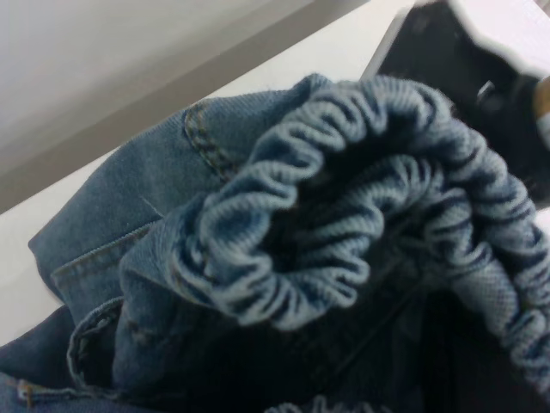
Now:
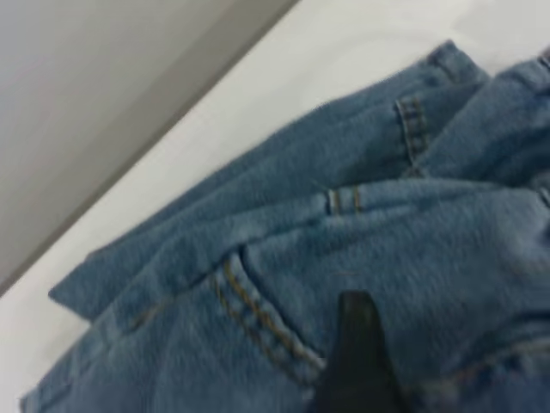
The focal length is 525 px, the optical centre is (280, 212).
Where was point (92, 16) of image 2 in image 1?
[140, 20]
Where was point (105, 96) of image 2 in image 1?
[116, 76]
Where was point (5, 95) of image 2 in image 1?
[60, 57]
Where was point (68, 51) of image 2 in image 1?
[113, 38]
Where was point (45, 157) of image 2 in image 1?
[55, 108]
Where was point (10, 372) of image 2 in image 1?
[24, 270]
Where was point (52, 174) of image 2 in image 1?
[52, 123]
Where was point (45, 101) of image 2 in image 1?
[80, 68]
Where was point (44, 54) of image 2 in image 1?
[99, 36]
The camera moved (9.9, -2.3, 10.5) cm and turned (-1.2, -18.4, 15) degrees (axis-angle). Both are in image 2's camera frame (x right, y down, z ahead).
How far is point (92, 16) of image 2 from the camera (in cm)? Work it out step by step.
In image 1: (140, 20)
Lens distortion: small
With the camera's turn undone = (140, 20) rotated by (1.2, 18.4, -15) degrees = (265, 36)
Disparity in x = 265 - 92 = 173 px
Pixels from centre = 265 - 280 = -15 px
Depth = (focal length × move right - pixels from centre × move ahead) / disparity = (525 × 9.9 - (-15) × 10.5) / 173 = (5197.5 - (-157.5)) / 173 = 5355 / 173 = 31.0 cm
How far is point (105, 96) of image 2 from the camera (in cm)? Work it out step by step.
In image 1: (116, 76)
Lens distortion: small
With the camera's turn undone = (116, 76) rotated by (1.2, 18.4, -15) degrees = (258, 95)
Disparity in x = 258 - 105 = 153 px
Pixels from centre = 258 - 280 = -22 px
Depth = (focal length × move right - pixels from centre × move ahead) / disparity = (525 × 9.9 - (-22) × 10.5) / 153 = (5197.5 - (-231)) / 153 = 5428.5 / 153 = 35.5 cm
